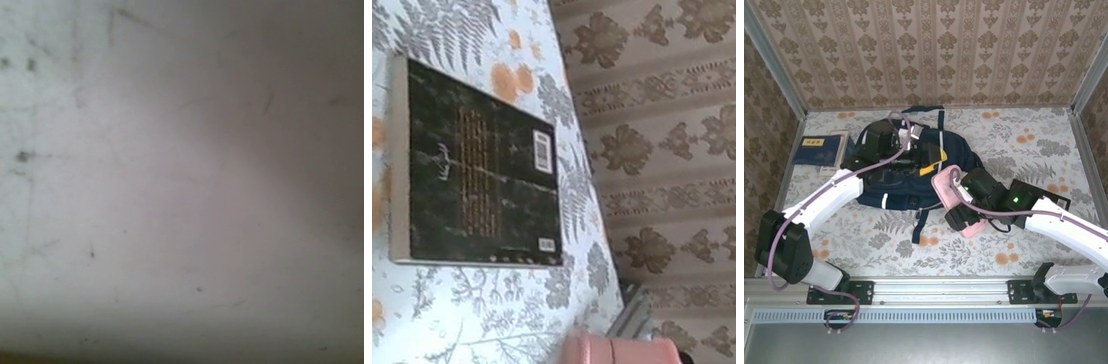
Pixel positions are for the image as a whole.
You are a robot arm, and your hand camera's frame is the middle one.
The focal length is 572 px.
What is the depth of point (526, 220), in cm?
51.3
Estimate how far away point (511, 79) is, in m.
0.549
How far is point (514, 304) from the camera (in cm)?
51.0
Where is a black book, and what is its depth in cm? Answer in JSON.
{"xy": [476, 168], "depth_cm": 45.7}
